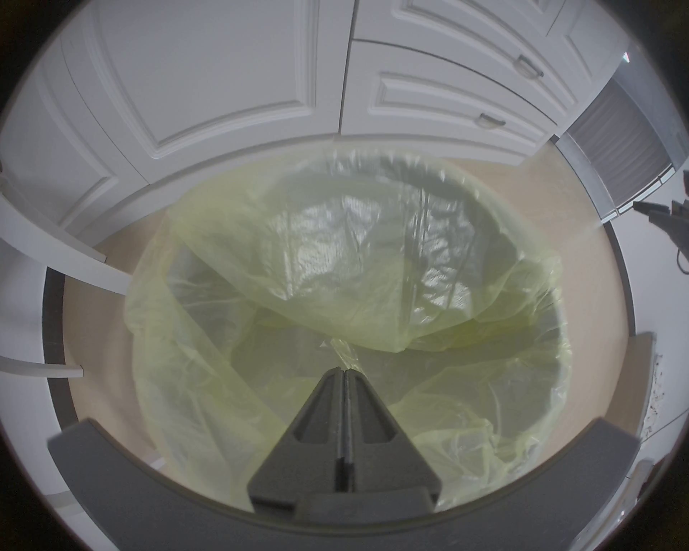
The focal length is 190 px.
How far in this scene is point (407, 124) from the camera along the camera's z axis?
0.322m

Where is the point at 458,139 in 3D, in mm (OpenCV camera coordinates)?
(306, -369, 379)

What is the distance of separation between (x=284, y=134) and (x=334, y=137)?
104 mm

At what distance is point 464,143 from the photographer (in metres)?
0.399

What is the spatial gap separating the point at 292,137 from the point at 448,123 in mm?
360

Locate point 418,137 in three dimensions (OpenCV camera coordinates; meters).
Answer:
(0.182, -0.336, 0.368)

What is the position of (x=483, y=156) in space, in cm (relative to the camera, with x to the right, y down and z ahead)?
(47.2, -40.4, 46.8)

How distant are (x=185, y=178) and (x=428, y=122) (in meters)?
0.538

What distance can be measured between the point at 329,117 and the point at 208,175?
273 mm

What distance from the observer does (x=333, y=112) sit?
0.880ft

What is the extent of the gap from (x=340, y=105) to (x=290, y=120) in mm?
92

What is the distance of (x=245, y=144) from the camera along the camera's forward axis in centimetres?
27.5

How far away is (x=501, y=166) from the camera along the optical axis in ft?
1.663

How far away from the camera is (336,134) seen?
0.321 meters

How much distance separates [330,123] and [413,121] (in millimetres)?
184

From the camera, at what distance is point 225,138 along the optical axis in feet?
0.811

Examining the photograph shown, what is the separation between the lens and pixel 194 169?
27.7 cm

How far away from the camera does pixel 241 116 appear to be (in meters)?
0.222
